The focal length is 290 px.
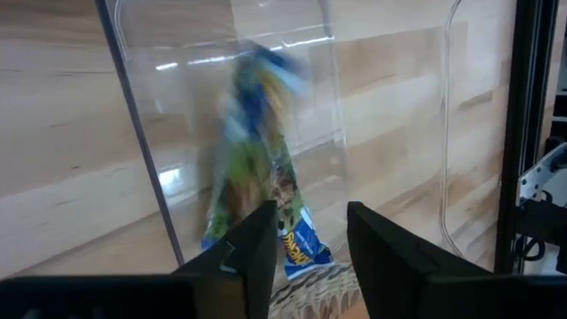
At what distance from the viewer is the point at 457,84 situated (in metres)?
0.328

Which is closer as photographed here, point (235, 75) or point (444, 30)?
point (235, 75)

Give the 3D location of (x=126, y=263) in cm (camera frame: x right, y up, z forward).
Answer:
(-9.4, -6.2, 17.2)

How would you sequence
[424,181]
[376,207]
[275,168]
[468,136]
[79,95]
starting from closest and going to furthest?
[79,95]
[275,168]
[376,207]
[424,181]
[468,136]

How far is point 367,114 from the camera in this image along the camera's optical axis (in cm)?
25.8

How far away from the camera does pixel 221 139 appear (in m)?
0.189

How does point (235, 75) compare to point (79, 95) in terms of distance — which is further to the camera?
point (235, 75)

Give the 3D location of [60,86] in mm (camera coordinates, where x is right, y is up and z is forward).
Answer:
(-108, 35, 141)

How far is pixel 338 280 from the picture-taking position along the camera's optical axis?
0.892ft

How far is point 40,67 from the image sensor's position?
0.135m

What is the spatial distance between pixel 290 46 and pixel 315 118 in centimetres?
5.7

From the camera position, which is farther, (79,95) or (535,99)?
(535,99)

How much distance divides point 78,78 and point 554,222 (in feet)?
1.898

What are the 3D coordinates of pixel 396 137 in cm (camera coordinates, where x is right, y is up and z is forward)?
(11.2, 2.2, 28.7)

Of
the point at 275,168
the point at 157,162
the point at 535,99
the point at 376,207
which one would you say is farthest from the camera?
the point at 535,99

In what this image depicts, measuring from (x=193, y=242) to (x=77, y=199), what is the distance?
0.235ft

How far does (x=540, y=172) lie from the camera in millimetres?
458

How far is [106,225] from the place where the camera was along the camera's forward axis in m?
0.163

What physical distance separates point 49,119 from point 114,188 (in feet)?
0.148

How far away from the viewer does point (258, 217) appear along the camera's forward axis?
0.090 metres

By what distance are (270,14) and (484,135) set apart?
34.7cm

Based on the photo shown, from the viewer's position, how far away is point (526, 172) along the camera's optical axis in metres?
0.434

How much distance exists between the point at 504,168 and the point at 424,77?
0.259m
